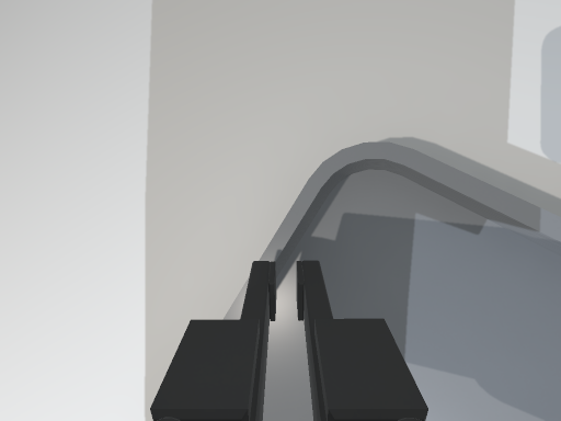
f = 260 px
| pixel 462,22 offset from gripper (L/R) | 7 cm to the right. |
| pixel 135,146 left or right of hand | Left. |
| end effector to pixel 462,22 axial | 4 cm. |
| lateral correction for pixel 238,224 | Left. |
